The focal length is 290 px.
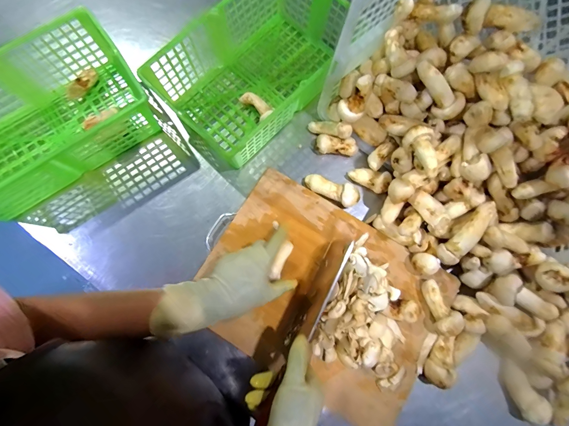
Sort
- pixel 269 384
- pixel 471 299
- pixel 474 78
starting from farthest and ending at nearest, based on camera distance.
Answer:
pixel 471 299
pixel 474 78
pixel 269 384

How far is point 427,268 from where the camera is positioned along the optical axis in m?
0.456

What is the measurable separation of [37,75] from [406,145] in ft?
2.087

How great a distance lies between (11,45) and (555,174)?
831 mm

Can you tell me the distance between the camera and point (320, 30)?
1.898 feet

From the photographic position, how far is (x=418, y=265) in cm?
46.4

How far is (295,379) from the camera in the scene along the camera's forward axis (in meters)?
0.338

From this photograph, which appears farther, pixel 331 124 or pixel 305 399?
pixel 331 124

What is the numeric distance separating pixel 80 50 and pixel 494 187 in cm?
73.6

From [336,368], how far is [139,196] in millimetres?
436

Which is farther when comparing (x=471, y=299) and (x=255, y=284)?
(x=471, y=299)

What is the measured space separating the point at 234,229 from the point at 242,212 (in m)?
0.032

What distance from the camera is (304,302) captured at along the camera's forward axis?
473 mm

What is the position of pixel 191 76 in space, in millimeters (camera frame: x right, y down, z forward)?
(-175, -256, 545)

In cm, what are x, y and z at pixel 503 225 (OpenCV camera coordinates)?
(35.1, 2.0, 46.6)

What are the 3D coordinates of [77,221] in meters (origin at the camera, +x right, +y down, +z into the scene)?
(-0.355, 0.015, 0.499)

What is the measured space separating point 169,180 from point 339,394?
0.451m

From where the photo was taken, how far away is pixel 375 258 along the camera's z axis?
48.7 centimetres

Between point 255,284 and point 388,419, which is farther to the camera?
point 388,419

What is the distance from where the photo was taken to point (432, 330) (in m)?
0.458

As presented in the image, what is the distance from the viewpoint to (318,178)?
50.8cm

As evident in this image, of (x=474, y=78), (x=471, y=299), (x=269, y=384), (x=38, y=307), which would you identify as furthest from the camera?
(x=471, y=299)

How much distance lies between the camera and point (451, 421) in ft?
1.493
